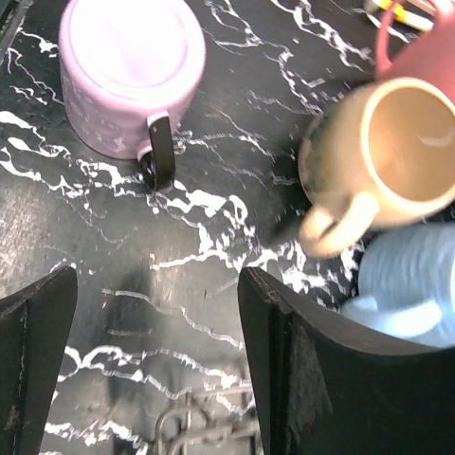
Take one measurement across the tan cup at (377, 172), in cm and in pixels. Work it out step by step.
Physical size ≈ 9.4 cm
Opposite edges: (345, 97), (400, 225)
Size in the image = sqrt((400 - 345)^2 + (225 - 97)^2) = 139 px
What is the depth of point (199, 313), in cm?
28.5
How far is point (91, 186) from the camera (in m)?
0.277
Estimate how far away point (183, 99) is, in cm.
21.4
